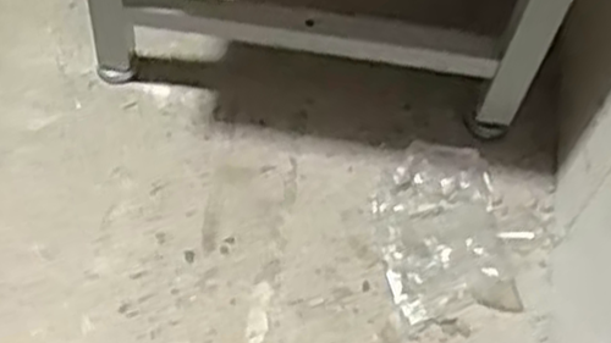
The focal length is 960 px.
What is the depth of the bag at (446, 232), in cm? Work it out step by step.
Edge pixels: (416, 140), (460, 312)
True size ≈ 18.9 cm
Apparent size = √((460 - 416)² + (312 - 140)²) = 178 px
Depth = focal length × true size / apparent size = 960 × 18.9 / 178 = 101.9 cm
